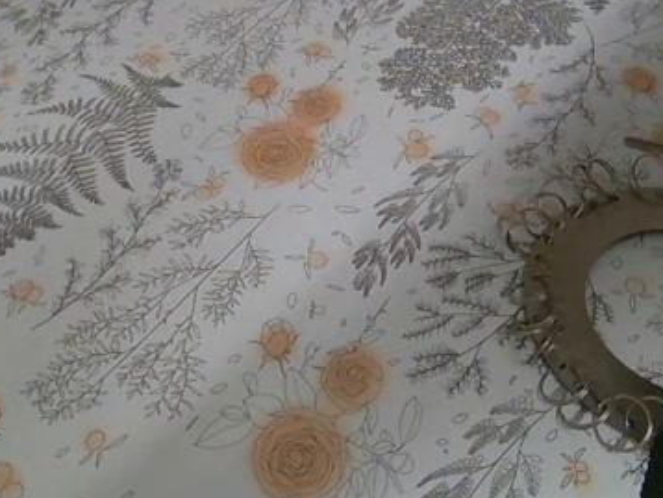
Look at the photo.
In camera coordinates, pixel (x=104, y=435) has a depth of 31.2 centimeters.
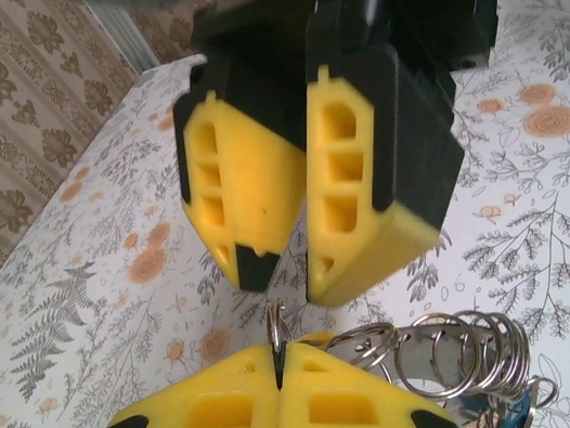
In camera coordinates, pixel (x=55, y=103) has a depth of 70.6 centimeters.
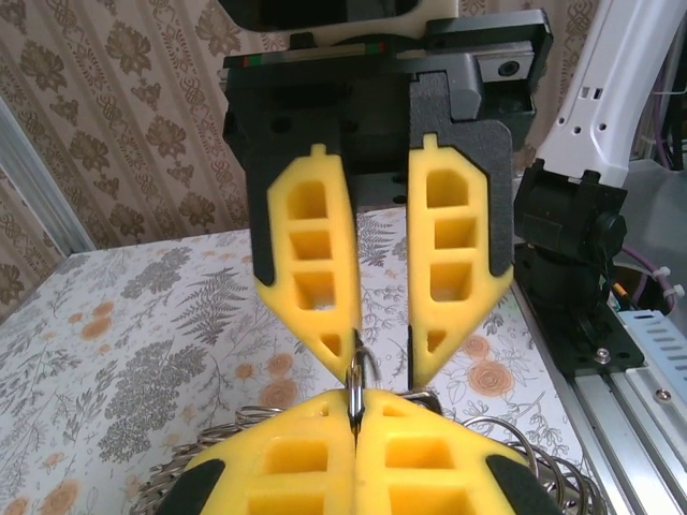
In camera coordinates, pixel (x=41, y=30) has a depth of 59.4 centimeters.
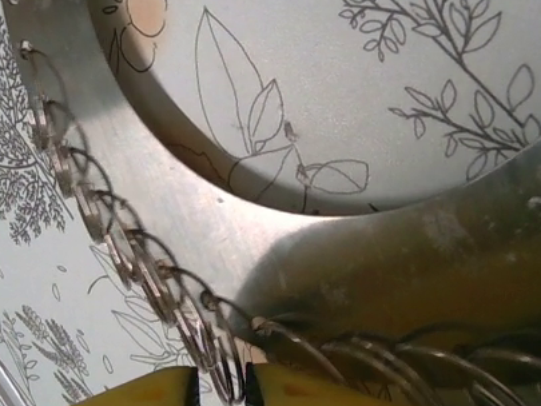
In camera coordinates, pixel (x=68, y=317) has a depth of 14.1 centimeters.
